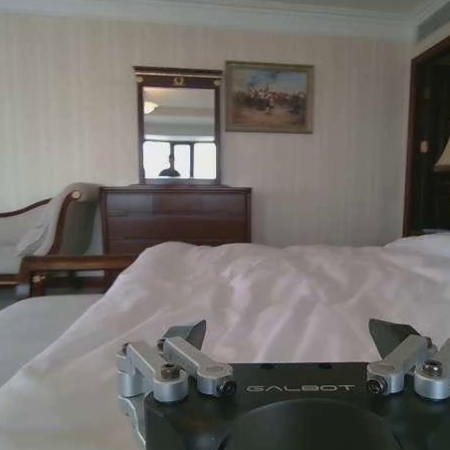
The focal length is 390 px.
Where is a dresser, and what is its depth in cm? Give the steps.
Position in the image: (142, 216)
Endpoints: (102, 219), (250, 219)
Apparent size = 250 − 102 = 148 px
Real size ≈ 114.1 cm
Distance from the camera = focal length × real size / apparent size = 390 × 114.1 / 148 = 300.7 cm
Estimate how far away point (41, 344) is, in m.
1.017
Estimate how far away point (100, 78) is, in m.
3.314
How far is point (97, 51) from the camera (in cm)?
328.4
